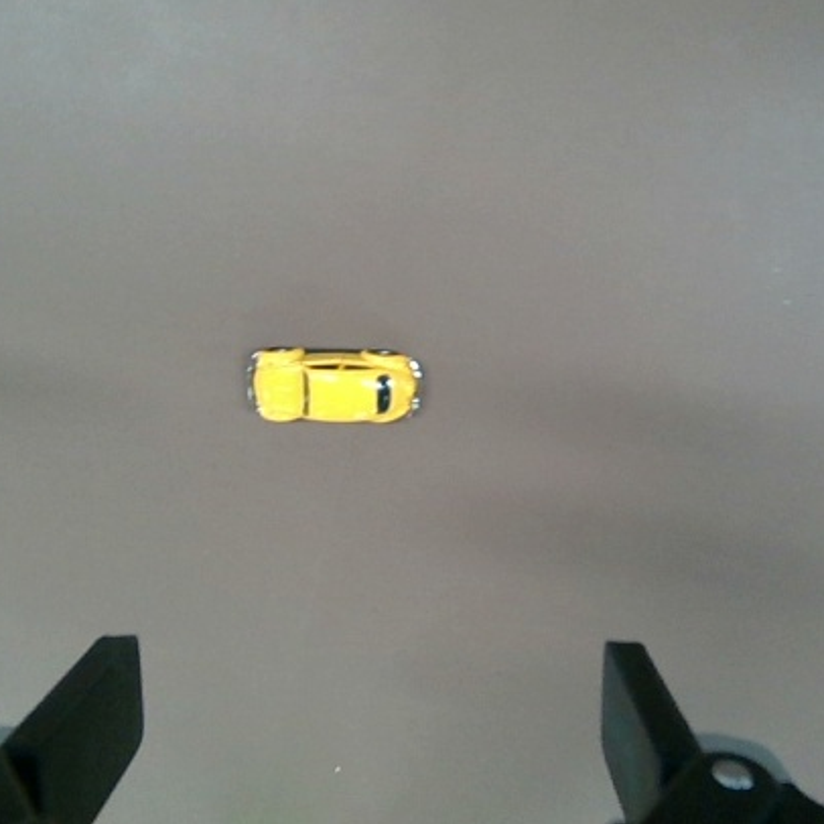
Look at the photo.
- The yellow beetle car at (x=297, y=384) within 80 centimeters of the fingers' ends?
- Yes.
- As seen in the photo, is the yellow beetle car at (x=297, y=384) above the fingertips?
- Yes.
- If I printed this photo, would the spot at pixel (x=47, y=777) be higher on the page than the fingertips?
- No.
